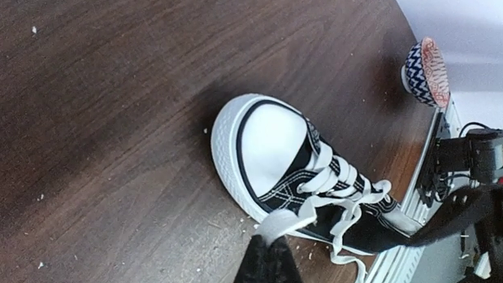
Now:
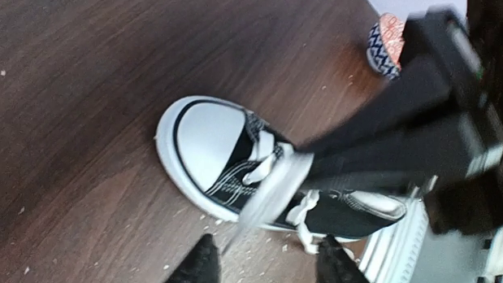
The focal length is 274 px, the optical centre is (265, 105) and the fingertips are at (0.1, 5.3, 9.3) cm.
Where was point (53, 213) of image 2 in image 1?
[79, 204]
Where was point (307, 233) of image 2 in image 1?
[340, 245]
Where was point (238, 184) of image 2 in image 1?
[290, 193]
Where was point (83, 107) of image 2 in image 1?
[128, 86]
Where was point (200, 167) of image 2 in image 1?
[257, 171]
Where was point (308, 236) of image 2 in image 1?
[339, 248]
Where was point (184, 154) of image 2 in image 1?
[244, 155]
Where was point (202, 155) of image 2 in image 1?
[263, 160]
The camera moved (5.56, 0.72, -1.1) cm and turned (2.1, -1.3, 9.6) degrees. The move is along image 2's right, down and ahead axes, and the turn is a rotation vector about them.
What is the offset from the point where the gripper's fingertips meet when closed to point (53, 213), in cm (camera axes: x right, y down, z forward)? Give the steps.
In image 1: (79, 204)
Lens distortion: too large to triangulate
Depth: about 15.3 cm
Right of the camera: about -16.0 cm
Down from the camera: about 8.1 cm
Offset = (right, down, depth) - fingertips = (-16.0, 8.1, 15.3) - (0.1, 5.3, 9.3) = (-16.1, 2.8, 6.0) cm
Would closing now pinch that exact spot? no
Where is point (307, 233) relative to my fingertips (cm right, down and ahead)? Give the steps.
In image 1: (340, 245)
Lens distortion: too large to triangulate
Depth: about 23.2 cm
Right of the camera: about 3.9 cm
Down from the camera: about 11.7 cm
Offset = (right, down, depth) - fingertips = (3.9, 11.7, 23.2) - (0.1, 5.3, 9.3) = (3.8, 6.4, 13.9) cm
Would closing now pinch that exact spot? no
